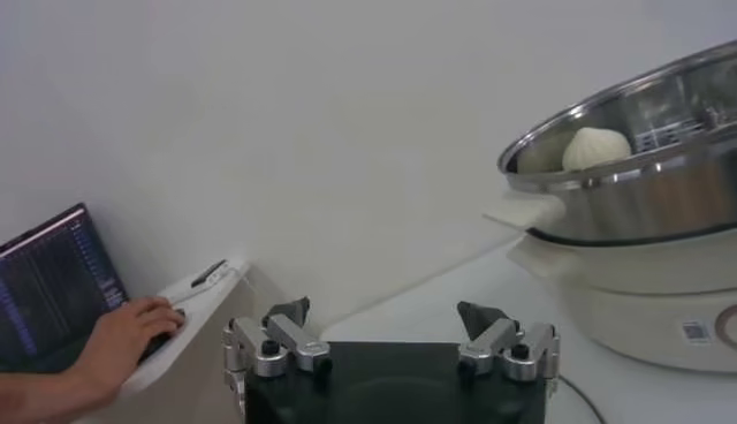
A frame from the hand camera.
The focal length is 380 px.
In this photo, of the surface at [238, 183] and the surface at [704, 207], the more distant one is the surface at [238, 183].
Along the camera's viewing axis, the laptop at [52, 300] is 75.8 centimetres out.
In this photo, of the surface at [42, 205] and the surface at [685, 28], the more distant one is the surface at [42, 205].
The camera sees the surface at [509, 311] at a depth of 54.8 centimetres.
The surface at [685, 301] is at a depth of 31.3 centimetres.
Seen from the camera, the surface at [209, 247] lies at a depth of 75.4 centimetres.
